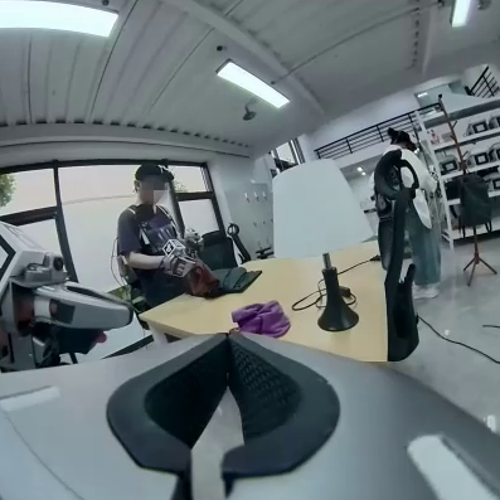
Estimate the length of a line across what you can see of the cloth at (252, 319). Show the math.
True size ≈ 14.1 cm
Edge pixels: (233, 319), (289, 319)
Size in pixels = 289 - 233 = 56 px
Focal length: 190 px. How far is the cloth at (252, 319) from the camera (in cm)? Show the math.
Distance = focal length × true size / size in pixels = 190 × 14.1 / 56 = 47.8 cm
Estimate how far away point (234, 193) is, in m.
3.397
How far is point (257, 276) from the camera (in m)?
1.031
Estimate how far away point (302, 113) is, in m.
3.155
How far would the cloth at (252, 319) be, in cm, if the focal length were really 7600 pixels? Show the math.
Distance = focal length × true size / size in pixels = 7600 × 14.1 / 56 = 1913.6 cm
